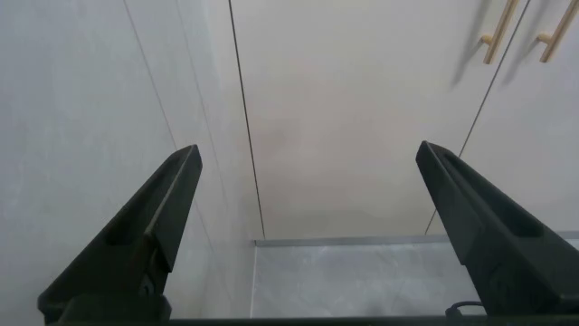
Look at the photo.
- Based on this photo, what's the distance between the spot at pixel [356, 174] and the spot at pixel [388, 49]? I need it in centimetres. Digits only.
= 24.9
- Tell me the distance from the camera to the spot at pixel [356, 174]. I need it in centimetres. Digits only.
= 59.0
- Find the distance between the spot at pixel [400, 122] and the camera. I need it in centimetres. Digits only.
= 50.9
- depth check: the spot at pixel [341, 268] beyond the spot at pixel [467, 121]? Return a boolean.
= true
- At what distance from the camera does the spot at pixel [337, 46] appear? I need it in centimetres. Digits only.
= 42.1
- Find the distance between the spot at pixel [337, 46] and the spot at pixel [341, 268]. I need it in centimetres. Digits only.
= 65.2
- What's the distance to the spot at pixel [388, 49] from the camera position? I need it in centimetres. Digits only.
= 42.3
